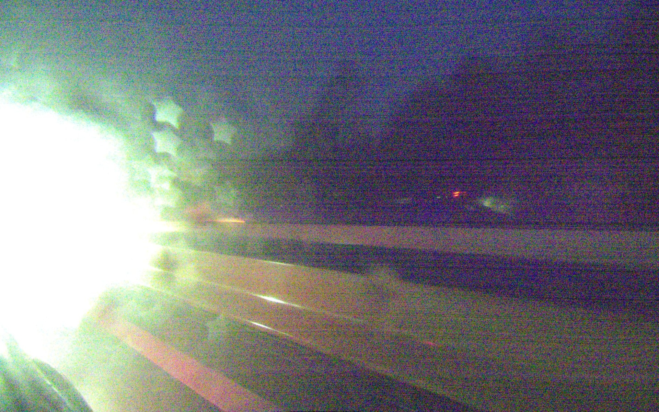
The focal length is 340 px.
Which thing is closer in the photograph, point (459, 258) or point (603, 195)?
point (459, 258)

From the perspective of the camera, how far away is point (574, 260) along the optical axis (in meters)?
3.74

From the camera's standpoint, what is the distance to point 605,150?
25870 millimetres

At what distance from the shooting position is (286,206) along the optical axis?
46.9 meters

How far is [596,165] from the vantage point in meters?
25.3

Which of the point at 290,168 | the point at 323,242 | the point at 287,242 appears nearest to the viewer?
the point at 290,168

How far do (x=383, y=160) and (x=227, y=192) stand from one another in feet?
105

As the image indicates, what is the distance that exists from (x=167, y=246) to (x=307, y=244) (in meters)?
5.85

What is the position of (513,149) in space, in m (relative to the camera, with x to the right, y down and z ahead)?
(15.66, -4.45, 28.39)

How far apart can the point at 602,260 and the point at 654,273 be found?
1.31 feet

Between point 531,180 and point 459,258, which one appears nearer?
point 459,258

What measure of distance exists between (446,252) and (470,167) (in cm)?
3370

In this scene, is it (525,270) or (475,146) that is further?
(475,146)

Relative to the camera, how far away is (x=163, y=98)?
166cm

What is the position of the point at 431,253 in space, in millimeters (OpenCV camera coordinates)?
(1501, 663, 4797)

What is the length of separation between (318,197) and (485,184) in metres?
22.0

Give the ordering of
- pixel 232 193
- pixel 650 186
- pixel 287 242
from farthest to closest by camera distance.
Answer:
pixel 232 193, pixel 650 186, pixel 287 242

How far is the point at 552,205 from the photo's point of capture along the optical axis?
85.5 ft

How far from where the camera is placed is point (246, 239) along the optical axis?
7.67 m

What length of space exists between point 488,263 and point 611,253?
1.20m

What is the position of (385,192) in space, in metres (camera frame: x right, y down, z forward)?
(0.98, -0.20, 5.49)

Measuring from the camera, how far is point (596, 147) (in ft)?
82.3

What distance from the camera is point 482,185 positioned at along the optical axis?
32920 millimetres
